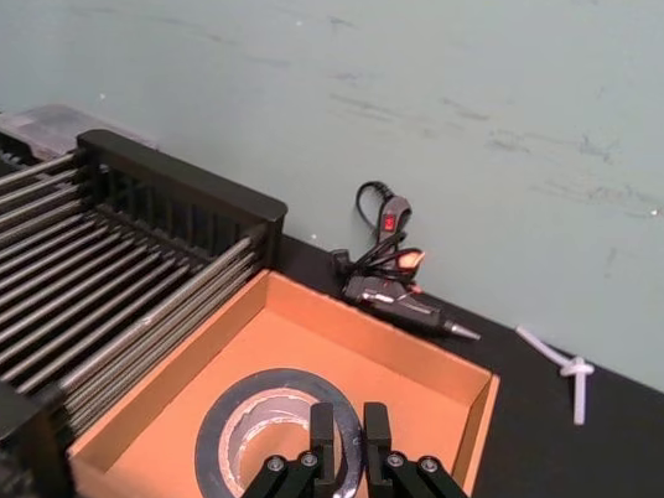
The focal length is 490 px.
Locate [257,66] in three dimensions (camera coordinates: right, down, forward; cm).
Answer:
(-6.9, -16.9, 45.7)

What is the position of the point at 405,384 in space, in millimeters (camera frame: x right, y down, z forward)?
(58, 107, 379)

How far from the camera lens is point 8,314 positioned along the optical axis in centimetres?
35.3

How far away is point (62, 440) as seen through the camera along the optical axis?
246 mm

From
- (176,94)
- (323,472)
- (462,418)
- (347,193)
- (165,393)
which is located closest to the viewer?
(323,472)

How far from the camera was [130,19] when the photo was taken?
50.2 cm

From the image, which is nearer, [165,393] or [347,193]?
[165,393]

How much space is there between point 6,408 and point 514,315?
0.394 meters

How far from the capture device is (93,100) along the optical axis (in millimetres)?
575

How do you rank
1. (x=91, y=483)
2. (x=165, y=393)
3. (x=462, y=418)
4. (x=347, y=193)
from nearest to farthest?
(x=91, y=483)
(x=165, y=393)
(x=462, y=418)
(x=347, y=193)

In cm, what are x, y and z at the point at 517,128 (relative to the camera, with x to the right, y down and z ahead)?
(14.2, -9.2, 37.6)

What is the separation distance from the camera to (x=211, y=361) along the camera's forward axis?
1.188ft

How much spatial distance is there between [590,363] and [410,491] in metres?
0.364

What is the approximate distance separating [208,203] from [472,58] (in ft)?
0.771

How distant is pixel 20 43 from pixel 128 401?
0.525 metres

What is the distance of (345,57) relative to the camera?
1.361ft

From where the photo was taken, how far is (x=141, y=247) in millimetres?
445

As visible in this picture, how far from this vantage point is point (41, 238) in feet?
1.421

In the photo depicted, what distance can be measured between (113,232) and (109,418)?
23.5 cm

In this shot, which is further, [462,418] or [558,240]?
[558,240]

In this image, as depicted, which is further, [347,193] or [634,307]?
[347,193]

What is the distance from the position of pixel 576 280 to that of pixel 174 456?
339 millimetres

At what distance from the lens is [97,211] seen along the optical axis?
18.74 inches
